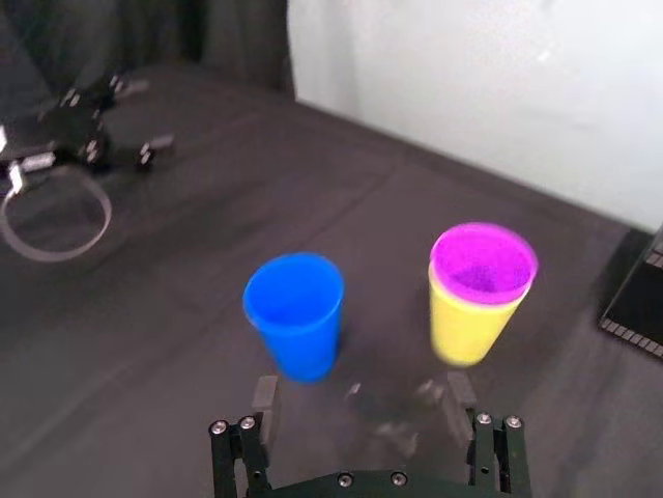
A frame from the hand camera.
Q1. The blue cup located at 293,296 length? Use m.
A1. close to 0.093 meters

Q2. Verify: width of the blue cup located at 293,296 > 0.03 meters?
A2. yes

